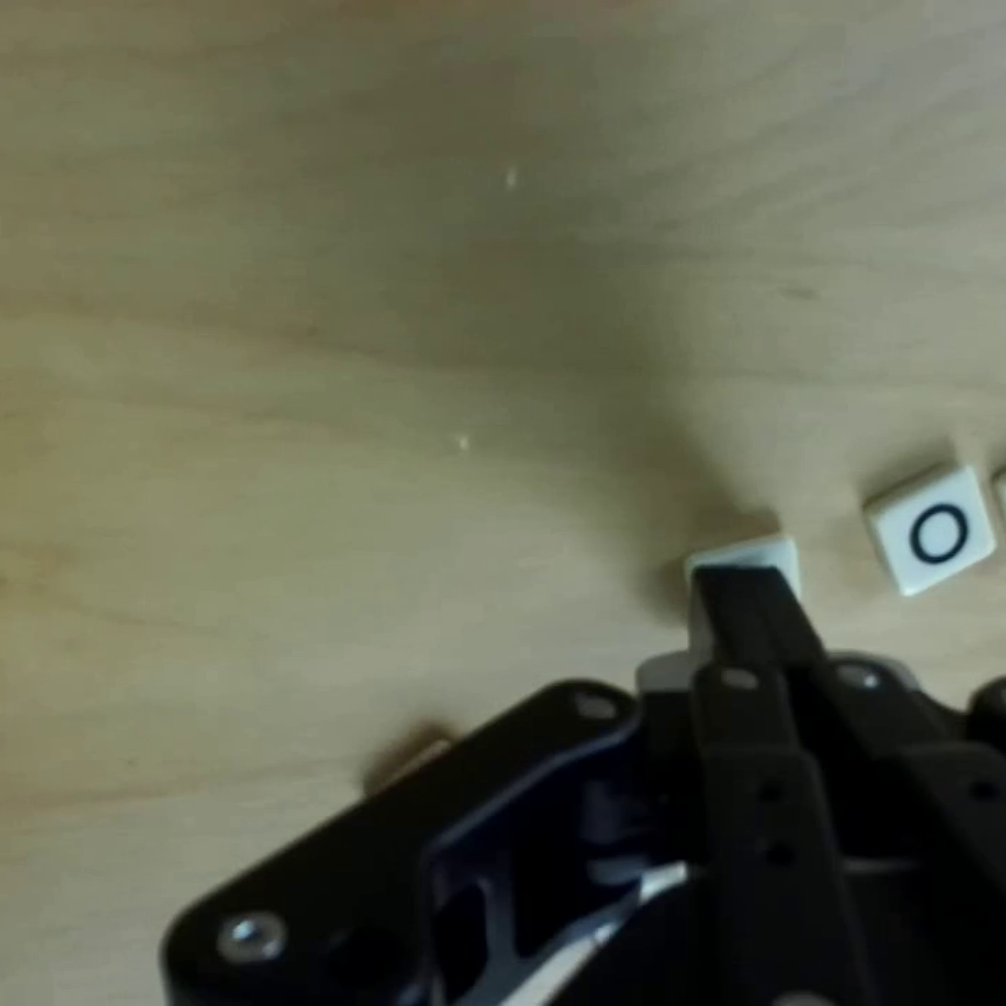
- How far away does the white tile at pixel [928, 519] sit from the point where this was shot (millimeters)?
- roughly 176mm
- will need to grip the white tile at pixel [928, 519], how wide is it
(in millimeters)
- roughly 20mm
